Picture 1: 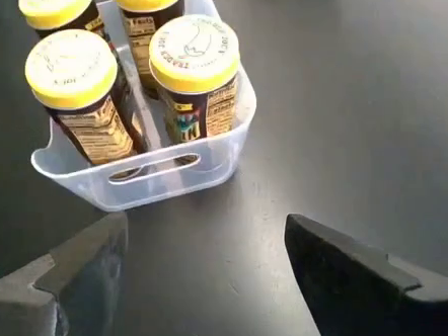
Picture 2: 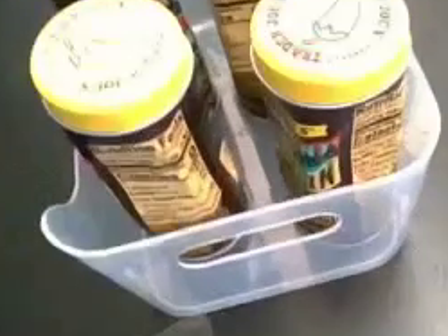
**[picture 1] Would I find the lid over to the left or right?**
left

